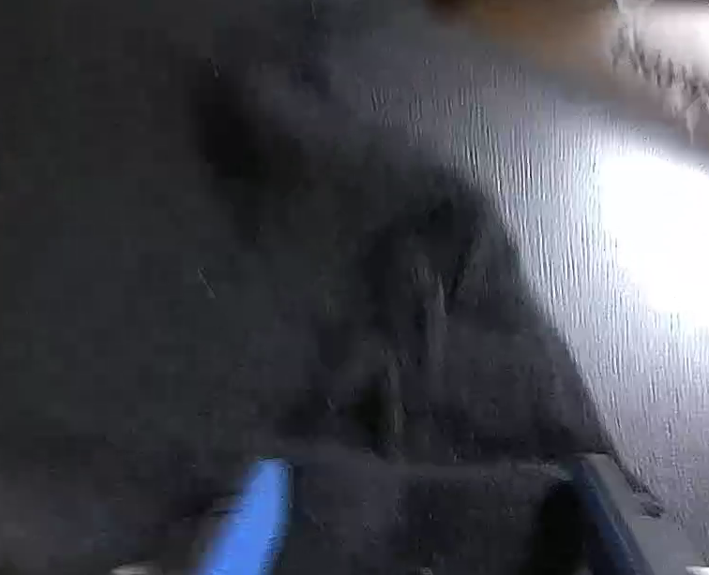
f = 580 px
[request] What is the distance between the surface at <571, 274> and the surface at <433, 89>, measured point to point? (in cm) Leave out the unit.
[reply] 8.9
[request] Along the viewing direction, how far away is the surface at <433, 89>? (in cm) Leave out the unit.
[reply] 21.2
[request] At what distance from the camera does the surface at <111, 524> appear? (in cm) Leave out the unit.
[reply] 14.1
[request] Estimate how far from the lens the surface at <213, 242> is. (in cm) Leave out the unit.
[reply] 17.8
[request] distance the surface at <272, 208> and the surface at <390, 176>
(in cm) Leave out the unit.
[reply] 4.1
[request] Compute the depth of the surface at <571, 274> in camera coordinates. (in cm) Leave out the unit.
[reply] 18.2
